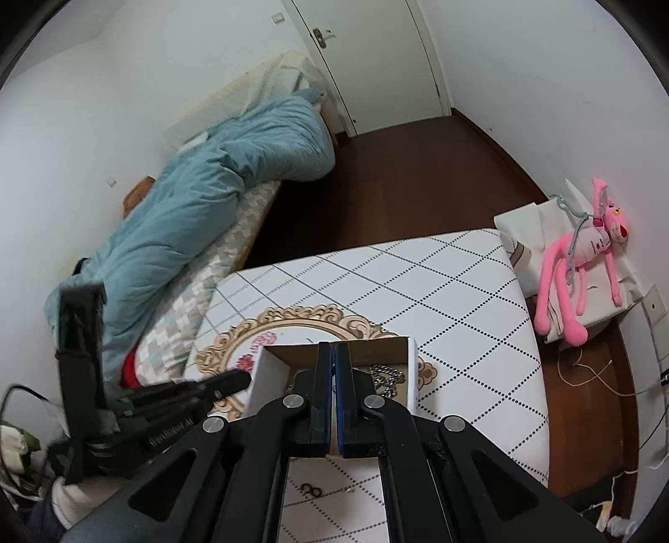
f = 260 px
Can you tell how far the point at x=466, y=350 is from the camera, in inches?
approx. 10.7 in
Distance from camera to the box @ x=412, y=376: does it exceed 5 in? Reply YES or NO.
YES
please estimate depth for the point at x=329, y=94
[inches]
approx. 65.8 in
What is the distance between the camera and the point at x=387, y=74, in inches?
approx. 58.3 in
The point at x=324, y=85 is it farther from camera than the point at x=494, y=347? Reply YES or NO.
YES
